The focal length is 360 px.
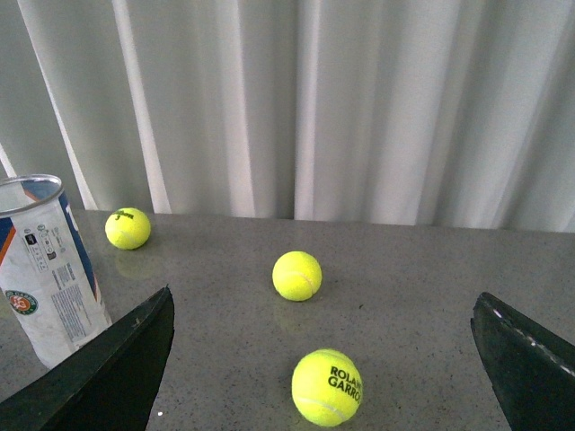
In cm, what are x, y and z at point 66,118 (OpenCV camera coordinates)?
(-38.0, -17.6, 61.0)

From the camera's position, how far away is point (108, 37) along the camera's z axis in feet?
1.867

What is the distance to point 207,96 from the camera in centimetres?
61.2

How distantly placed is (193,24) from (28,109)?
1.140 feet

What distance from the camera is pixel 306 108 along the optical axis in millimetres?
585

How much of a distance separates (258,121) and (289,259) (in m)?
0.257

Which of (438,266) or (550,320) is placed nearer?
(550,320)

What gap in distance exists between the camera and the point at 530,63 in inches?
20.81

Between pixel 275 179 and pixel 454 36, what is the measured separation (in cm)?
36.8

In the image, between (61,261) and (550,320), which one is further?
(550,320)

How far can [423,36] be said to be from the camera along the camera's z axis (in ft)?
1.712

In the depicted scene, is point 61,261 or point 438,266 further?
point 438,266

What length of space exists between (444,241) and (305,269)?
311 mm

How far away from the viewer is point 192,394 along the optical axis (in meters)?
0.374

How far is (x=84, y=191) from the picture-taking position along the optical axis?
70.7 cm

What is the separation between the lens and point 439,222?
729 millimetres

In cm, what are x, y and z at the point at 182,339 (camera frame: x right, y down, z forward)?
(-12.9, 14.7, 43.7)
